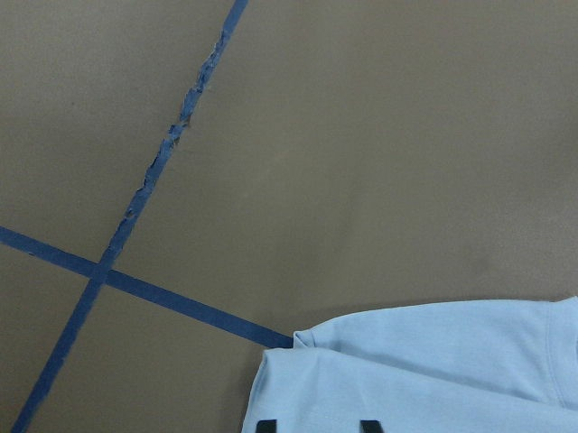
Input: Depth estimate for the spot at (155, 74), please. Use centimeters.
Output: 31.4
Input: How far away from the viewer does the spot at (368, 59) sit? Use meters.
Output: 0.315
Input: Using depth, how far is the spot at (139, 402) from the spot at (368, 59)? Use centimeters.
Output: 27.8
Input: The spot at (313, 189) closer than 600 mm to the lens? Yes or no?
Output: Yes
